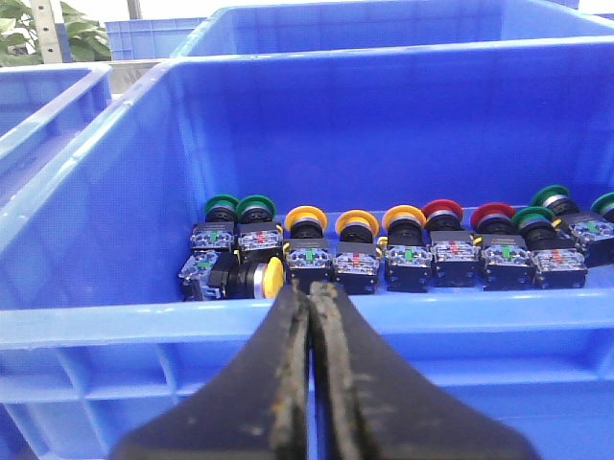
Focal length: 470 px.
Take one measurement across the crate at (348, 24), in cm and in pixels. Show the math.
Physical size ≈ 40.4 cm
Edges: (193, 33), (582, 14)
Size in pixels = sqrt((582 - 193)^2 + (33 - 14)^2) = 389 px
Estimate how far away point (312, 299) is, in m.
0.105
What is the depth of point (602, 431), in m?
0.181
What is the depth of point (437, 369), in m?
0.155
